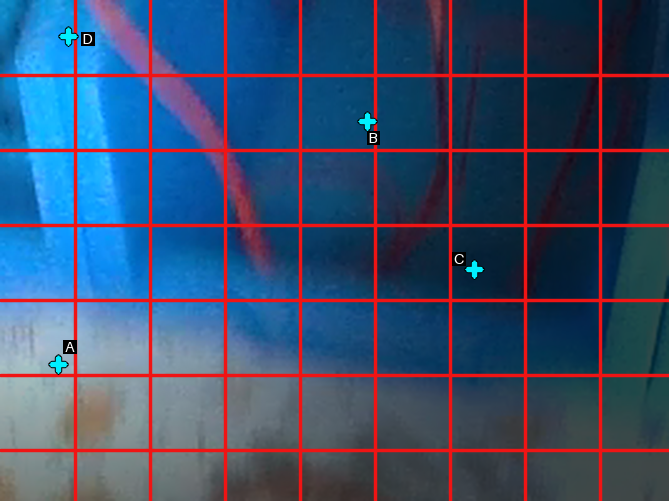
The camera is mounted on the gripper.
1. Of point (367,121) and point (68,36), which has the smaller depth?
Point (68,36)
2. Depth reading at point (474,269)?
Approximately 31.9 cm
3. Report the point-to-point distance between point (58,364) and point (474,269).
Approximately 14.2 cm
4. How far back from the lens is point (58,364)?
Approximately 33.3 cm
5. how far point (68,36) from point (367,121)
Approximately 12.9 cm
